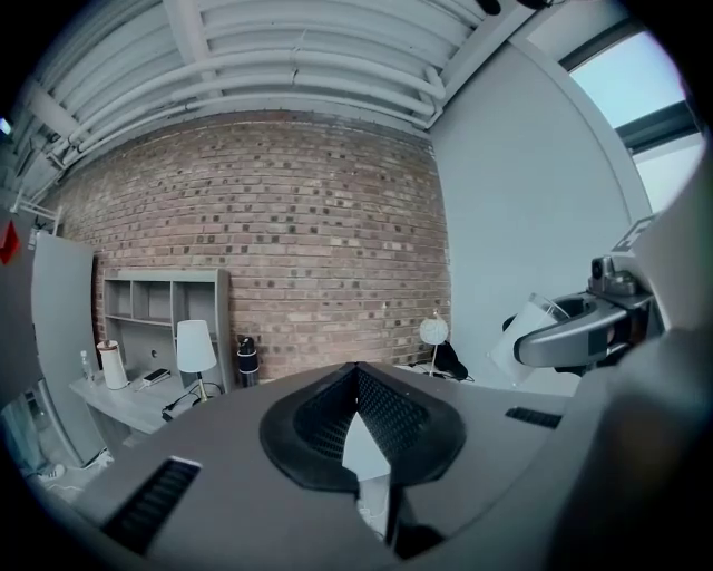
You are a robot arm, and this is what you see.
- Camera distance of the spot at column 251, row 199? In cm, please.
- 78.4 centimeters.
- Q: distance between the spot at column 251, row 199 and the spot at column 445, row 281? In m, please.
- 1.313 meters.
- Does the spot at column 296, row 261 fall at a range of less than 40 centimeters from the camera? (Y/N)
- N.
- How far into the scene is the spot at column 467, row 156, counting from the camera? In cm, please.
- 88.0 centimeters.
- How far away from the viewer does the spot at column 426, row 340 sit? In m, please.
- 0.717 meters.
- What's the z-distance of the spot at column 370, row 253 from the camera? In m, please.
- 0.948 meters.
